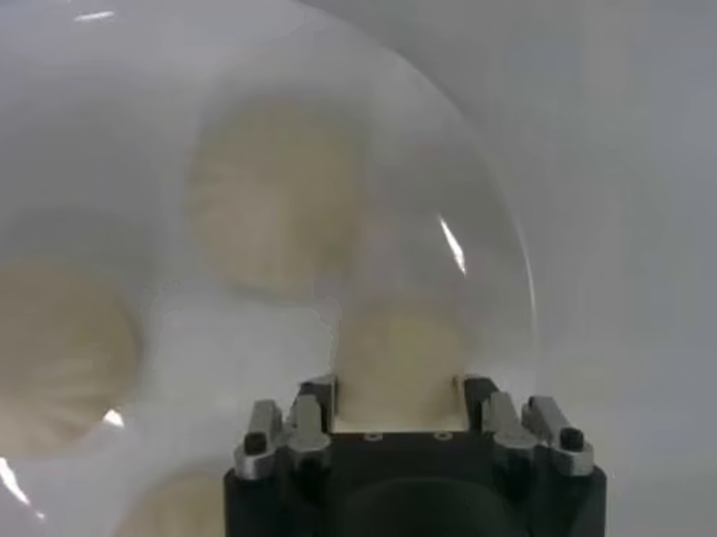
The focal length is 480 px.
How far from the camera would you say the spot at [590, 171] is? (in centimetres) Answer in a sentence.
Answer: Relative to the camera, the spot at [590, 171] sits at a depth of 28.0 cm.
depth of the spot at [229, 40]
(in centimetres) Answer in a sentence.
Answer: From the lens, the spot at [229, 40] is about 21.8 cm away.
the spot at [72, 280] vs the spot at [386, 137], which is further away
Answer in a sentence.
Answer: As for the spot at [72, 280] and the spot at [386, 137], the farther away is the spot at [386, 137].
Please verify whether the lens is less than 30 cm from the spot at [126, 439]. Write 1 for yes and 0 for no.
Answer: 1
